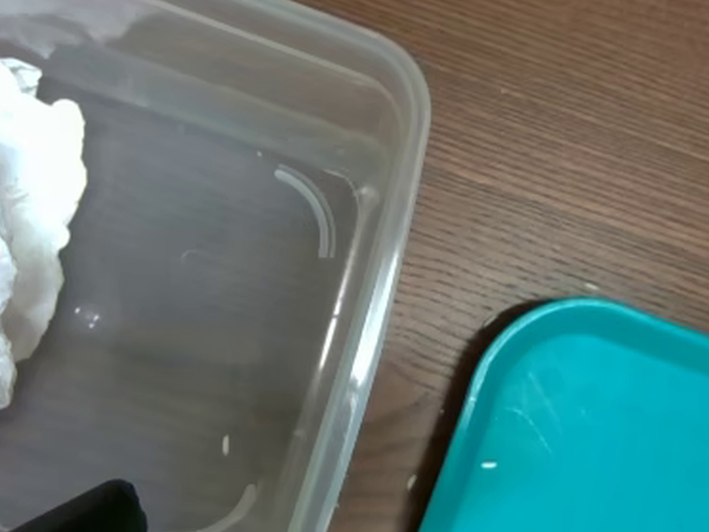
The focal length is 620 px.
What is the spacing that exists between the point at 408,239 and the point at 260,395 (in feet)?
0.281

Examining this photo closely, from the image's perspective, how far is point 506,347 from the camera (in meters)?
0.239

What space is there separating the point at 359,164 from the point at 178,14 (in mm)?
90

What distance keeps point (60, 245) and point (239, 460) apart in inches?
3.99

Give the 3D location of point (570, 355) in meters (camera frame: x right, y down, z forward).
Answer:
(0.090, 0.037, 0.247)

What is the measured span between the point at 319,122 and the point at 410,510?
159 mm

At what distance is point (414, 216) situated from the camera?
257mm

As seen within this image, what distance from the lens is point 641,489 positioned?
0.241 metres

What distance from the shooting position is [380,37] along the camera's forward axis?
26.1 cm

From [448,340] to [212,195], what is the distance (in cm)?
10.9

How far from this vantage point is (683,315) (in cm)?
25.1

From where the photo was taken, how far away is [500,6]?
0.868 ft

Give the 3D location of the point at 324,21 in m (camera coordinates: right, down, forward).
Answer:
(-0.011, -0.100, 0.263)

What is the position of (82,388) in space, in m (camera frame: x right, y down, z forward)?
(-0.100, 0.046, 0.244)

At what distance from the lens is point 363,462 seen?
9.66 inches

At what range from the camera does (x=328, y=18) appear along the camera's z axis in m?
0.263

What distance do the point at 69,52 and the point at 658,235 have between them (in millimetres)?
249

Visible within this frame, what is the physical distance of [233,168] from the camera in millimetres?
254
